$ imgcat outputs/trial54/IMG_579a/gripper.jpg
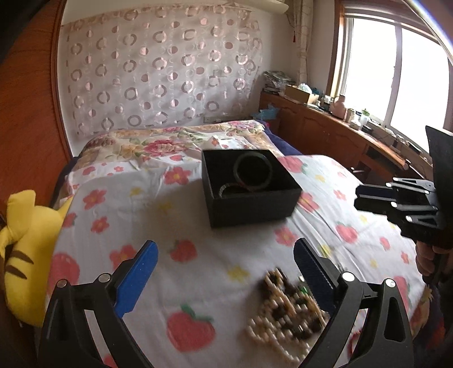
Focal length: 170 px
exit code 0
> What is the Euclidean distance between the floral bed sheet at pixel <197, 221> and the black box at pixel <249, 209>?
77 millimetres
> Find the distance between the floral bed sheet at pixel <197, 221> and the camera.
248 millimetres
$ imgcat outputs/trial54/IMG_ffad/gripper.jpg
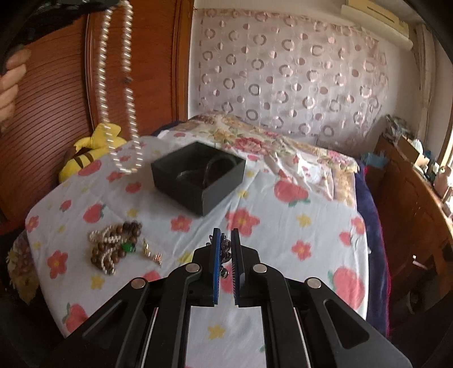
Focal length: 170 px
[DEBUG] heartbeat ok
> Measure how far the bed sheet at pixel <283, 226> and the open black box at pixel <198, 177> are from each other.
191 millimetres
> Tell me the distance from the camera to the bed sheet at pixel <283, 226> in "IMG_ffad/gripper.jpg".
282 millimetres
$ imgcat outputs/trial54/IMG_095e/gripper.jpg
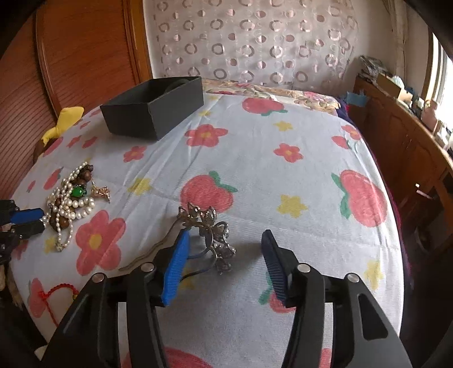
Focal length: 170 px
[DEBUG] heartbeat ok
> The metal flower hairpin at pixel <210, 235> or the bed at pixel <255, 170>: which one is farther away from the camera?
the bed
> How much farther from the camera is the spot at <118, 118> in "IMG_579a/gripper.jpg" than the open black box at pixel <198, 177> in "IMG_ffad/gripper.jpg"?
1213 millimetres
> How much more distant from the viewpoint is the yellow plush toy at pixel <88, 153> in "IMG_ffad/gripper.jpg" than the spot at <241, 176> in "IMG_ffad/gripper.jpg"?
246 millimetres
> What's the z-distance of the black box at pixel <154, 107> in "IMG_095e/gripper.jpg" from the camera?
185 millimetres
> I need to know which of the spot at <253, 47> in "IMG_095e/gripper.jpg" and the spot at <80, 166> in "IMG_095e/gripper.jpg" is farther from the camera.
the spot at <253, 47> in "IMG_095e/gripper.jpg"
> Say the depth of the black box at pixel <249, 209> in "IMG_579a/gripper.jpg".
226 millimetres
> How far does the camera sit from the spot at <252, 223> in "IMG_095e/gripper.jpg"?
138 millimetres
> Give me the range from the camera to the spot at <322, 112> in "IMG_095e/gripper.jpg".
281 millimetres
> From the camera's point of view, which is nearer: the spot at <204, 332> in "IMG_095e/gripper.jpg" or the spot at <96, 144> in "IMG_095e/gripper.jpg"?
the spot at <204, 332> in "IMG_095e/gripper.jpg"
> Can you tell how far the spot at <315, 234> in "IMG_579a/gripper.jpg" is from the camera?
242 millimetres
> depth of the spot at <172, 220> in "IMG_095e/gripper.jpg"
142 millimetres
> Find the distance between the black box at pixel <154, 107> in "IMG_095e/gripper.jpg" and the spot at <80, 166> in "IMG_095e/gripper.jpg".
125 millimetres
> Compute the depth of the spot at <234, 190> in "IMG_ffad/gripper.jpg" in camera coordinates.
346 millimetres
